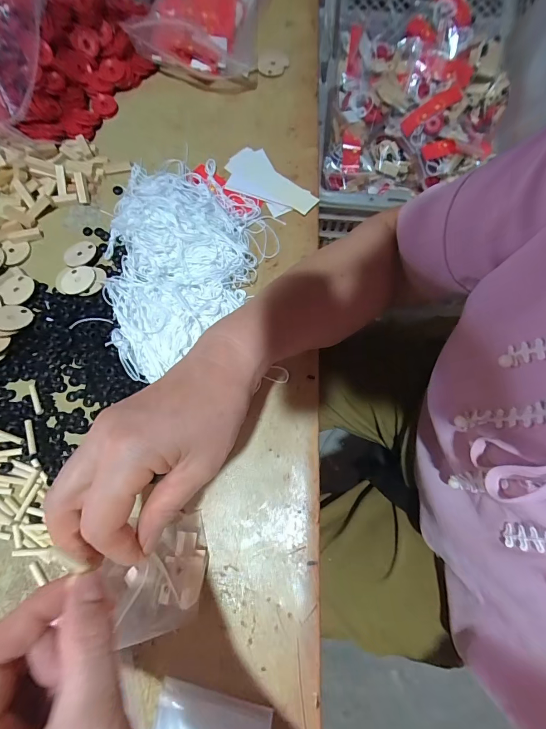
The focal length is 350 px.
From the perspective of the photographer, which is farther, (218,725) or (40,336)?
(40,336)

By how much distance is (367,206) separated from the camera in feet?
1.58

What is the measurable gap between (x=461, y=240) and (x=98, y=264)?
338 millimetres

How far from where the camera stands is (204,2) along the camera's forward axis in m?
0.36

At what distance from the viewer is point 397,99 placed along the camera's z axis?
1.733 ft

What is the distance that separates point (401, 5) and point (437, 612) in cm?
80.9

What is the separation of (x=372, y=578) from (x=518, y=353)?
290 mm

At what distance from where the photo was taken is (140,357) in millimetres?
311

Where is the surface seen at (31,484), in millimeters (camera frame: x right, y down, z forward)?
(-209, 104, 306)

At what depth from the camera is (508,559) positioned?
246 mm

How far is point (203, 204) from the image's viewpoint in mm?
347

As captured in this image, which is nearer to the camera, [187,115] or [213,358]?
[213,358]

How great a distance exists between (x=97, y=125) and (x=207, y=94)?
129 millimetres

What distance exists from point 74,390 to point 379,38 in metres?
0.66

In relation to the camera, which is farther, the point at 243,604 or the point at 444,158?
the point at 444,158

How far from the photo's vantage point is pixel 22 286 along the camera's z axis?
1.150ft

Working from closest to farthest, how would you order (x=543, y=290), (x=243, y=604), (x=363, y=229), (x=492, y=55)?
(x=543, y=290) → (x=243, y=604) → (x=363, y=229) → (x=492, y=55)

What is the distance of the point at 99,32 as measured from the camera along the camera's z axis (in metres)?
0.39

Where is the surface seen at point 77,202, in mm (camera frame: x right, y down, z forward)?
(-210, -174, 379)

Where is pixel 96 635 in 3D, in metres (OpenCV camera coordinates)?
(-0.077, 0.118, 0.154)

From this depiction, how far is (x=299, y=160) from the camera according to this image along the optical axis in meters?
0.38

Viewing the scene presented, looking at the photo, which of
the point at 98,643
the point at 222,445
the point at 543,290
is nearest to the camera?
the point at 98,643

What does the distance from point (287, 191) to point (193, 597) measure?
1.266 feet
